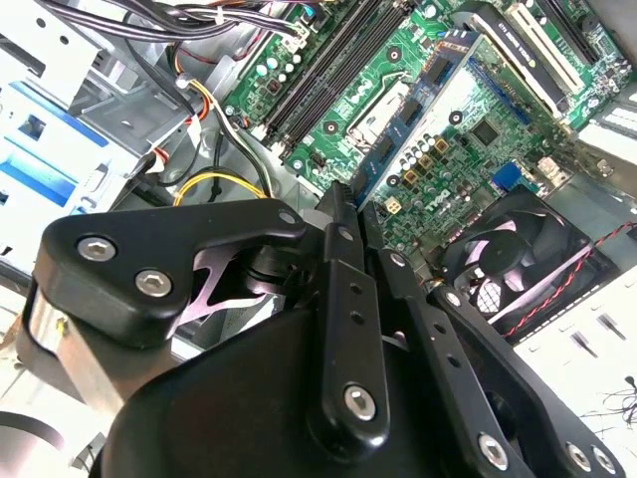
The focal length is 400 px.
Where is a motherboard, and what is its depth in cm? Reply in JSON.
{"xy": [339, 102], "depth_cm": 32.3}
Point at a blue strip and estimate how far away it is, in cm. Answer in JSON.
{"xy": [18, 87], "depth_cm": 17.0}
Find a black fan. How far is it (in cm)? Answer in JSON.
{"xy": [510, 261], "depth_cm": 27.4}
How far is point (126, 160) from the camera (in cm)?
19.5
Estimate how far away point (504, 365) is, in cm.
10.1
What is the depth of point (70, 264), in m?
0.069
